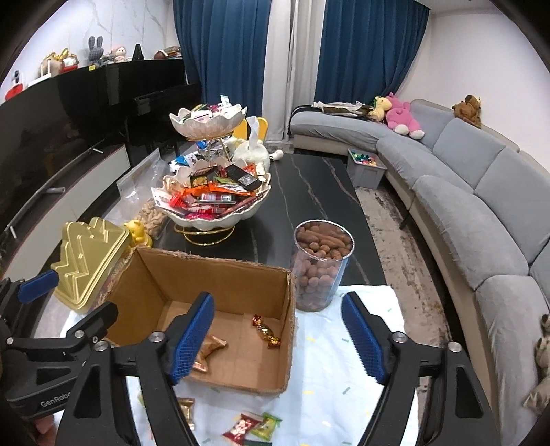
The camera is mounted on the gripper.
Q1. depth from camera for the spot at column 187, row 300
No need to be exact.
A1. About 0.34 m

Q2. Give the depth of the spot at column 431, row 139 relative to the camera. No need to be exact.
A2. About 1.45 m

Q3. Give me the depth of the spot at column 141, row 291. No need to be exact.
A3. About 0.27 m

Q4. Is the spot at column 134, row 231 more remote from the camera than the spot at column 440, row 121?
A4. No

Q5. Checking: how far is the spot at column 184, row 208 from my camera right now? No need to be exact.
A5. About 0.43 m

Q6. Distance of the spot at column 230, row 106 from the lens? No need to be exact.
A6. About 0.47 m

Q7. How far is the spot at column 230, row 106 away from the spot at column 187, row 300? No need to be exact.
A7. About 0.48 m

